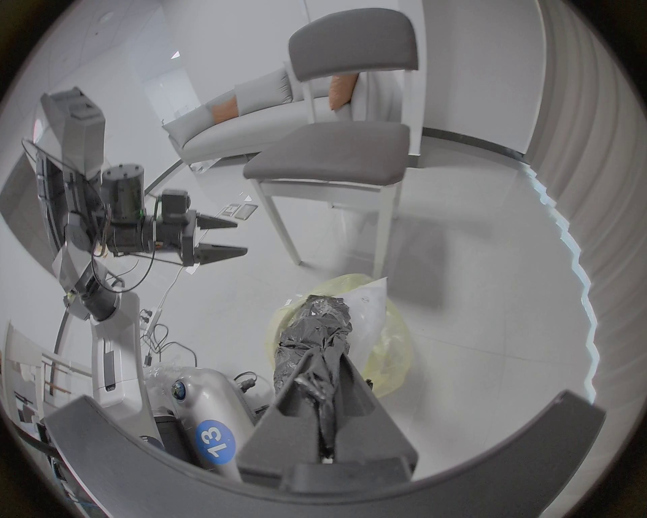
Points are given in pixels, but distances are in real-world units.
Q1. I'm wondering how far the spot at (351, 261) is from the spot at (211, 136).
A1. 191.5cm

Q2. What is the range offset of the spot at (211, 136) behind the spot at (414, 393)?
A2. Approximately 98.3cm.

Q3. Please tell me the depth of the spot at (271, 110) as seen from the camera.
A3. Looks like 116.8cm.

